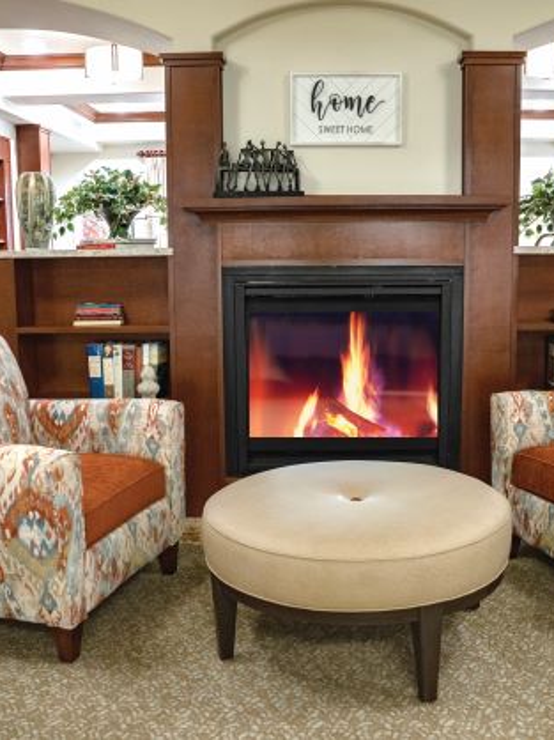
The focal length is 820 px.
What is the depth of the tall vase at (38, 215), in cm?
362.1
